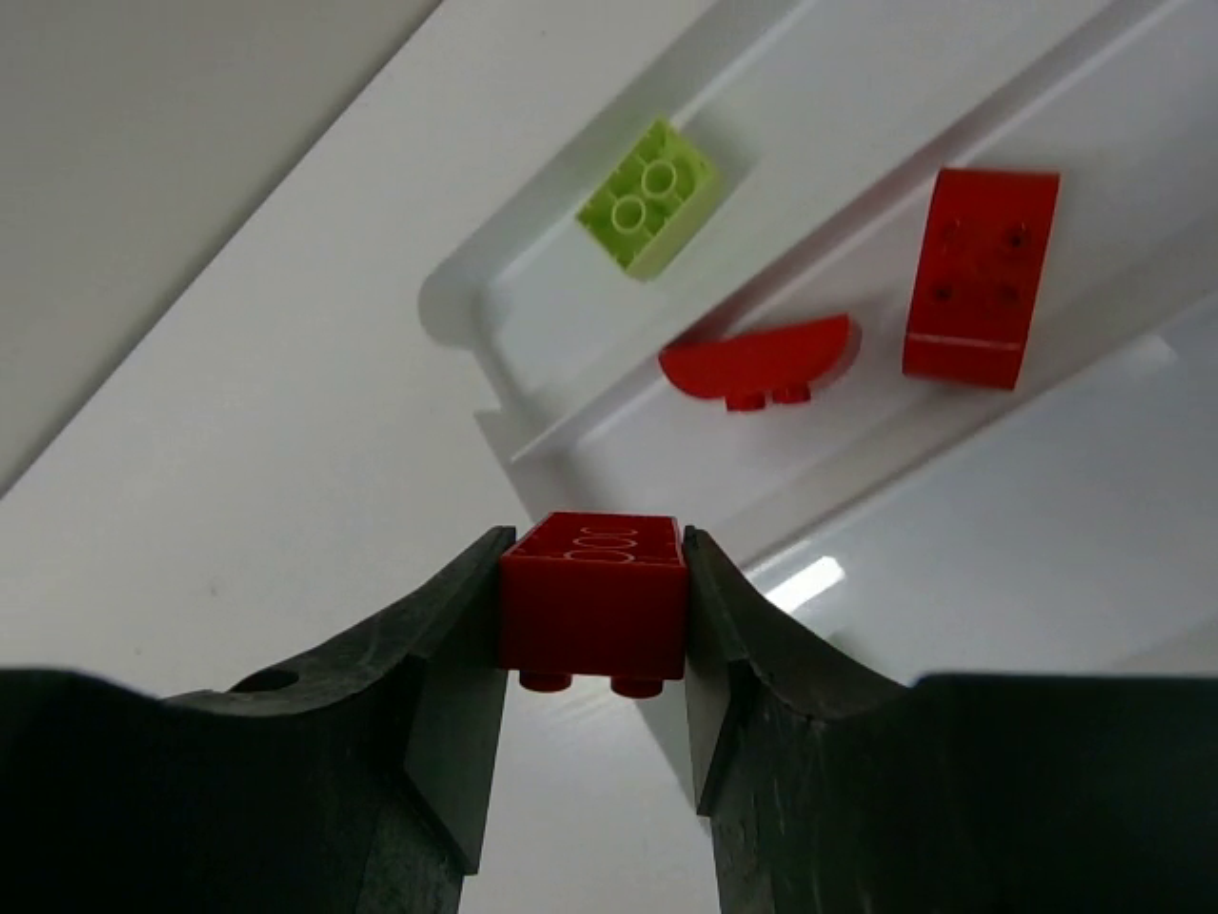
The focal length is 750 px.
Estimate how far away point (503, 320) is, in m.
0.317
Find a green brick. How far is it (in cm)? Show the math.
Location: (657, 198)
Endpoints: (608, 251), (697, 152)
Span in the image = √((697 - 608)² + (251 - 152)²) = 133 px
Real span ≈ 4.6 cm
Depth = focal length · real span / span in the image = 750 · 4.6 / 133 = 25.9 cm
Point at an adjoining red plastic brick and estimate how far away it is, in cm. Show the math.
Location: (992, 218)
Endpoints: (958, 382), (998, 172)
Span in the image = √((998 - 958)² + (382 - 172)²) = 214 px
Real span ≈ 5.9 cm
Depth = focal length · real span / span in the image = 750 · 5.9 / 214 = 20.7 cm
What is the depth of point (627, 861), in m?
0.306
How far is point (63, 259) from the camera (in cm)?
34.7
